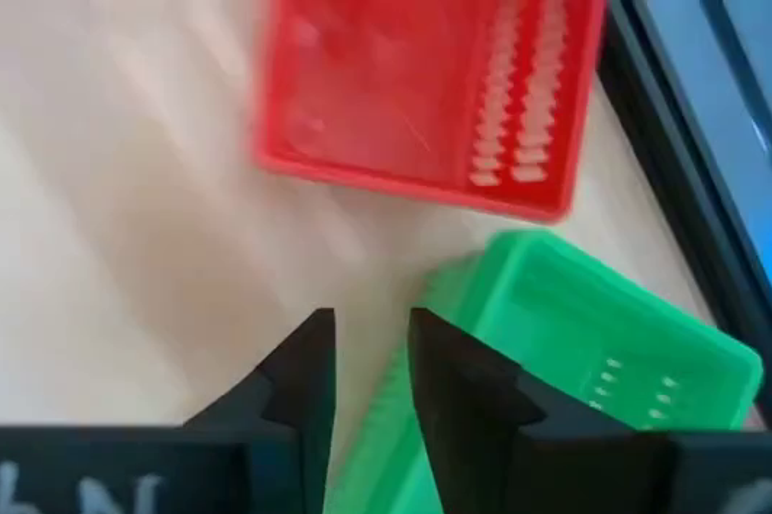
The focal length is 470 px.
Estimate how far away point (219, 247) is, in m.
0.19
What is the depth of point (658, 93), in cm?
22.5
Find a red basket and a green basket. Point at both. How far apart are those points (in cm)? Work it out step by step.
Red basket: at (427, 93), depth: about 20.7 cm
Green basket: at (656, 369), depth: about 20.5 cm
Difference across the image: about 15.8 cm
Depth difference = 20.7 - 20.5 = 0.2 cm
Distance = sqrt(difference across the image^2 + depth difference^2) = sqrt(15.8^2 + 0.2^2) = 15.8 cm
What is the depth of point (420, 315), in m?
0.11
